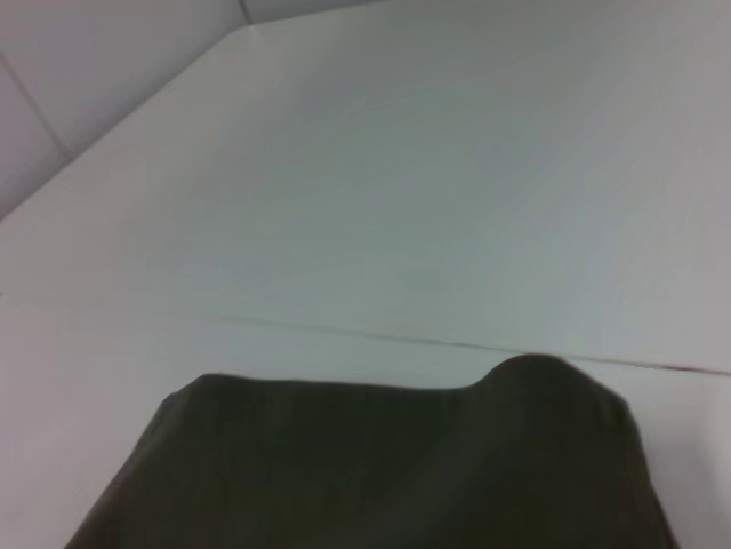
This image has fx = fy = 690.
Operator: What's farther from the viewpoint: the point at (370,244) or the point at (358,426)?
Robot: The point at (370,244)
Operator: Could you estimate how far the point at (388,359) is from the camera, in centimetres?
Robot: 39.4 cm
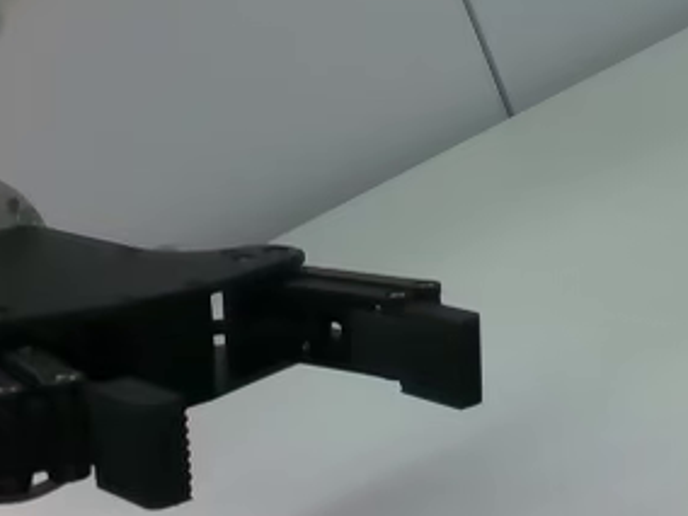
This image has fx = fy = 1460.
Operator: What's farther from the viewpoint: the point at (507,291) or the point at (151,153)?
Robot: The point at (151,153)
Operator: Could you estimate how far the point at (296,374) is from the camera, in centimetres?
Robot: 65.5 cm
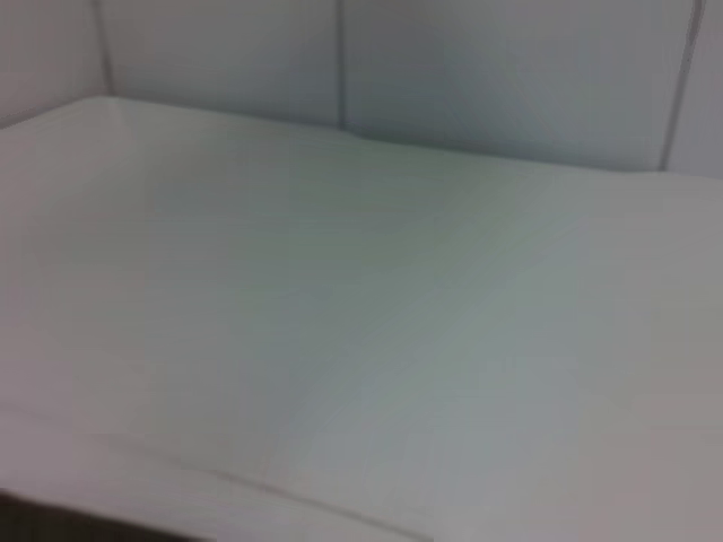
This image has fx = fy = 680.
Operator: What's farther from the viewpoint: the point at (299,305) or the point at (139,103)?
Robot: The point at (139,103)
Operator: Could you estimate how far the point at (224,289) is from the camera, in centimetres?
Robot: 53.9 cm
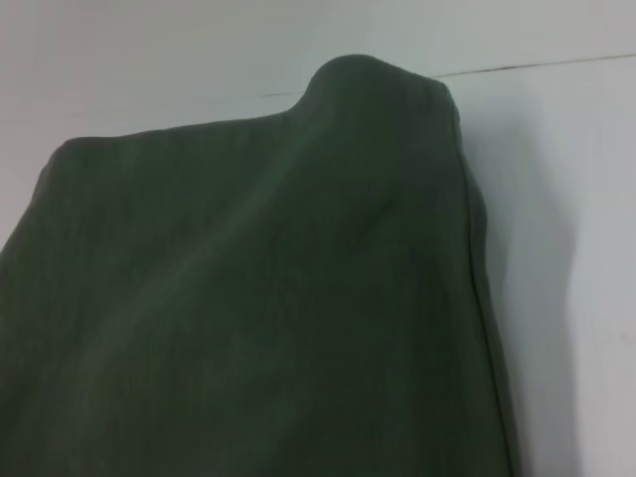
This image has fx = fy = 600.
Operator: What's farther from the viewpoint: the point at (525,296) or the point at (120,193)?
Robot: The point at (120,193)
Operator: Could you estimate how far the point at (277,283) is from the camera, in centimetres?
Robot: 22.0 cm
